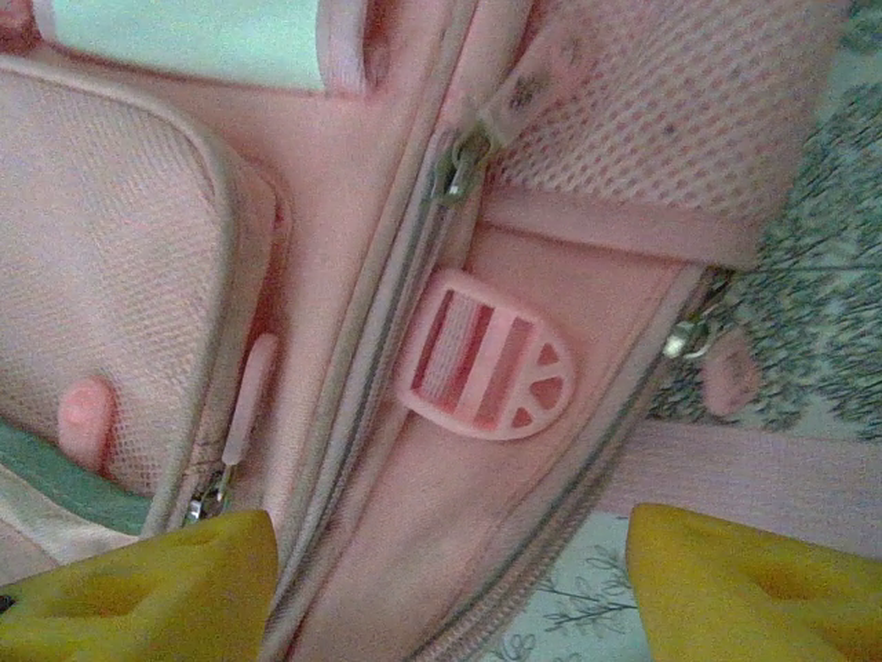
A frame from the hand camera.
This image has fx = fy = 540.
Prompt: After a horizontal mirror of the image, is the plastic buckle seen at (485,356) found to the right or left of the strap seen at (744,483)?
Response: Right

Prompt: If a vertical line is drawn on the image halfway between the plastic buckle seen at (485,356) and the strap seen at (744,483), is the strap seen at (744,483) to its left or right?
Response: Right

